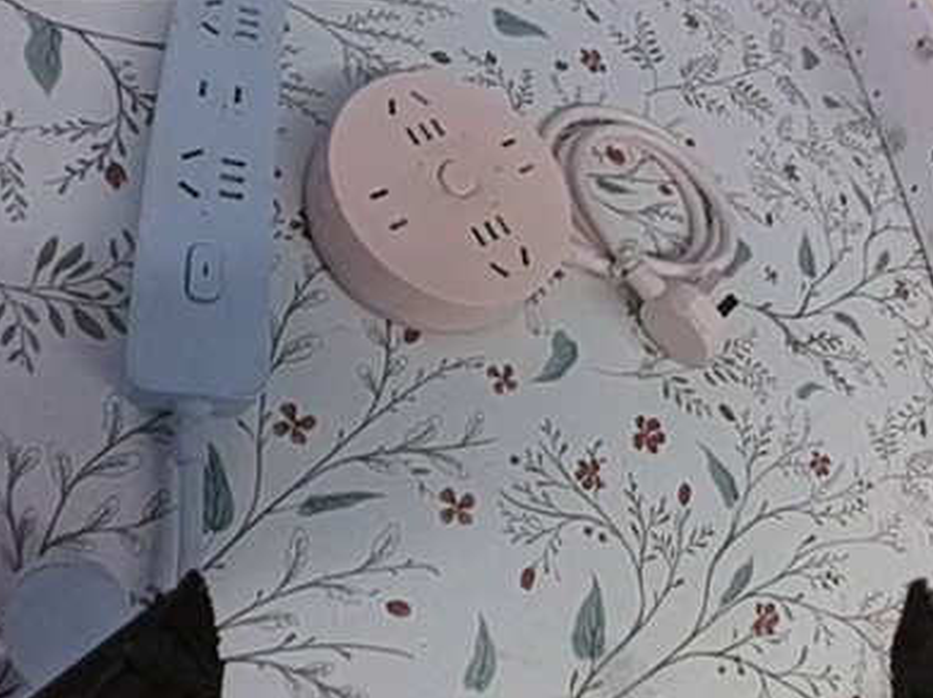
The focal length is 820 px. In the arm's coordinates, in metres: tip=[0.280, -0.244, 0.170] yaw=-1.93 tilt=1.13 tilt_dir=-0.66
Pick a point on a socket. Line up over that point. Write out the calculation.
Socket: pixel (195, 349)
Spot straight below the gripper: (266, 670)
Gap right in the image ~ -0.040 m
Gap up in the image ~ 0.086 m
Image right, in the arm's axes = (cos(yaw), sin(yaw)) = (cos(-1.93), sin(-1.93)) = (-0.352, -0.936)
Image up, in the arm's axes = (-sin(yaw), cos(yaw)) = (0.936, -0.352)
Move = gap right * image right + gap up * image up = -0.040 * (-0.352, -0.936) + 0.086 * (0.936, -0.352) = (0.095, 0.007) m
Goal = tip + move = (0.280, -0.244) + (0.095, 0.007) = (0.375, -0.237) m
Length of the move = sqrt(0.095**2 + 0.007**2) = 0.095 m
Lined up to begin with (within 0.02 m)? 0.095 >= 0.02, so no
